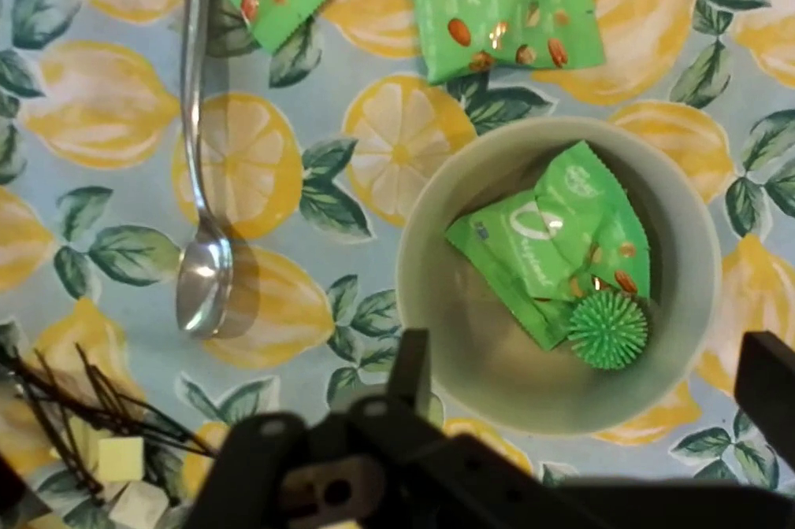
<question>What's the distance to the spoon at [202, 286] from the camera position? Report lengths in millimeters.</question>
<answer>The spoon at [202, 286] sits about 311 mm away.</answer>
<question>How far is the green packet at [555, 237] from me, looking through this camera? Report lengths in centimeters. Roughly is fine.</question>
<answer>I'd estimate 28 cm.</answer>
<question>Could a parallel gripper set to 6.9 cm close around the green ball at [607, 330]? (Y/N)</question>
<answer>Y</answer>
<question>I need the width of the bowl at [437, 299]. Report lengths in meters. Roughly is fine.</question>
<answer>Just about 0.14 m.</answer>
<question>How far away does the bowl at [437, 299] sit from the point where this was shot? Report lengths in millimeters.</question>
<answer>I'd estimate 294 mm.</answer>
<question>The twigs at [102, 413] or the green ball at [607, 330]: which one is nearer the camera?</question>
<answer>The green ball is closer.</answer>
